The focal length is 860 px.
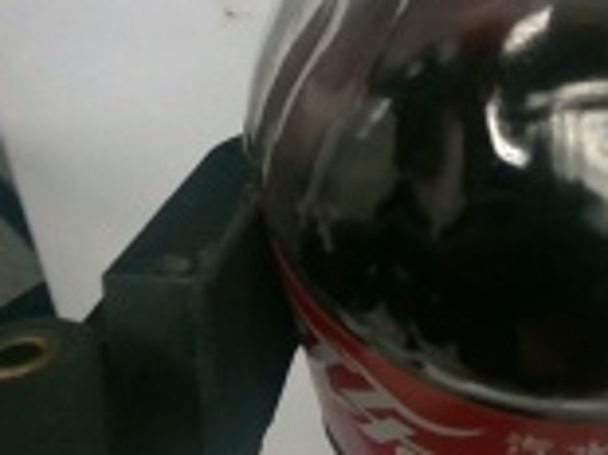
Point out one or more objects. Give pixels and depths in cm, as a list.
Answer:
- cola bottle [602,249]: 6.2 cm

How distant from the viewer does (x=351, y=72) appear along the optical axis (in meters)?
0.071

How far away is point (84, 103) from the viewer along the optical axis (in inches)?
11.93

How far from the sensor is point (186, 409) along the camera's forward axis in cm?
7.8

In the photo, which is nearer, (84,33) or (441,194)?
(441,194)

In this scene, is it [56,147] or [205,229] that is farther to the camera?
[56,147]

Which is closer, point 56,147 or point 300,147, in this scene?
point 300,147

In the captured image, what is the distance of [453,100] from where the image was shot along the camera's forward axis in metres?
0.065

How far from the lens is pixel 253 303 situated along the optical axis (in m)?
0.085

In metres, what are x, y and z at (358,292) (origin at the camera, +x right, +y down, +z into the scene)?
(0.005, 0.005, 0.071)

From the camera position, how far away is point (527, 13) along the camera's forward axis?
0.062m

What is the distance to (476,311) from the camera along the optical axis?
66 mm

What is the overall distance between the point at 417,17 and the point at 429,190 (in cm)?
1.4

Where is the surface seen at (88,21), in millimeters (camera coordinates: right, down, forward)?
(-77, -76, 327)

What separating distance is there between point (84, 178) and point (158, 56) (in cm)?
5.2

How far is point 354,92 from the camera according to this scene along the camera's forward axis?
0.230 feet

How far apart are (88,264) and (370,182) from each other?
20.6 cm
